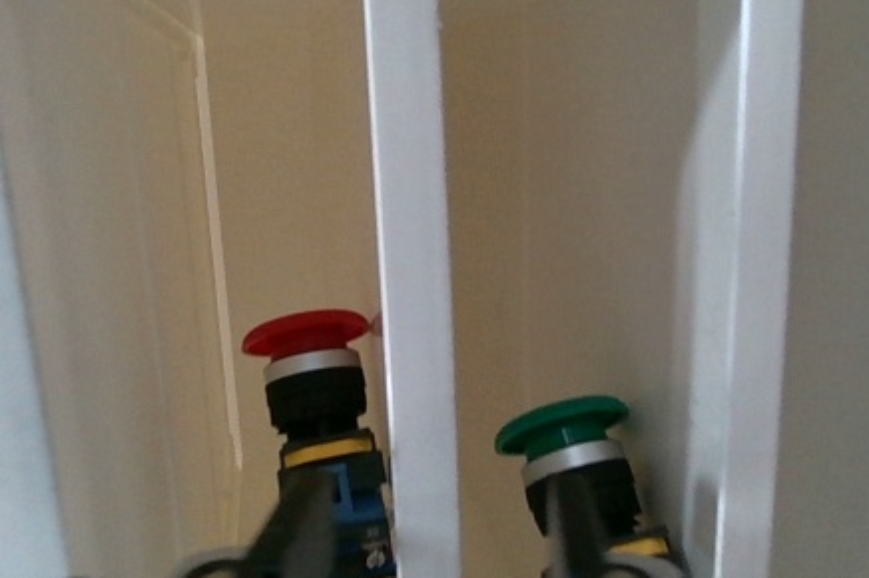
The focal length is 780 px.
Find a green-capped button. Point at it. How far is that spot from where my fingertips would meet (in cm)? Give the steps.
Where the fingertips would meet: pixel (436, 541), depth ≈ 16.4 cm
Green-capped button: pixel (569, 421), depth ≈ 20.4 cm
Ahead = object depth - fingertip depth = 20.4 - 16.4 = 4.0 cm
Right of the fingertips ≈ 3.3 cm
Down from the fingertips ≈ -1.7 cm
Straight-line distance = √(ahead² + right² + down²) = √(4.0² + 3.3² + (-1.7)²) = 5.5 cm
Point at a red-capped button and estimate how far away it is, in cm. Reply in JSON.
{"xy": [303, 331], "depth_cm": 20.8}
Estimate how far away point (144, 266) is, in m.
0.205
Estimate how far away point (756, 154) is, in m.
0.144
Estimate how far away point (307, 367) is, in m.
0.199
